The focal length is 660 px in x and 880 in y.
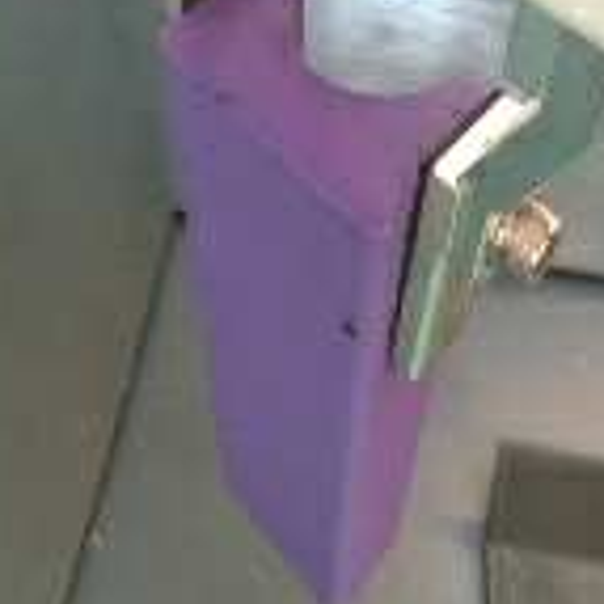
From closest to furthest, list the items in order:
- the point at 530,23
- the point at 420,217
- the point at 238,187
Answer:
the point at 530,23
the point at 420,217
the point at 238,187

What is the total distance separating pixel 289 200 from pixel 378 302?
0.078 feet

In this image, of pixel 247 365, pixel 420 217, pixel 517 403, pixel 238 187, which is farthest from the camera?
pixel 517 403

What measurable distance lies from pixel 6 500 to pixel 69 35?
0.714ft

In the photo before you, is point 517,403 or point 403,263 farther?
point 517,403

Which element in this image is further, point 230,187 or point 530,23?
point 230,187

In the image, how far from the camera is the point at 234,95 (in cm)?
13.9

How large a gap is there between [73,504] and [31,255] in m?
0.101

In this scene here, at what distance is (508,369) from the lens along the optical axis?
39.8 cm

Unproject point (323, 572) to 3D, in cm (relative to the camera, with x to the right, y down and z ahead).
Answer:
(0.7, 7.1, 22.7)

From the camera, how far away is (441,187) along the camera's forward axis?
11.7 cm

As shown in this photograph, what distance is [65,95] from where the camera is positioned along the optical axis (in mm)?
391

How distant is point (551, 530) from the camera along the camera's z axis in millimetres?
334

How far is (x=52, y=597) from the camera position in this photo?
12.20 inches

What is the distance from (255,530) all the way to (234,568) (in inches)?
0.75

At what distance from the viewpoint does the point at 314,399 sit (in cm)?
16.9

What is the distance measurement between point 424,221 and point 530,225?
1.8 centimetres

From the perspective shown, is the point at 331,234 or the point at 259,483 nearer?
the point at 331,234

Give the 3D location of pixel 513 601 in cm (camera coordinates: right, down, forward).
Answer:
(10.4, 11.1, 32.3)

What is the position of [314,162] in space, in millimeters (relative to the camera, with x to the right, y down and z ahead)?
(2, -20, 129)

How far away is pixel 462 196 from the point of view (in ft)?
0.376

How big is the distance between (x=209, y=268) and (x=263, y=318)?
0.070ft

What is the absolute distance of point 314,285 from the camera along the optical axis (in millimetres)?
143
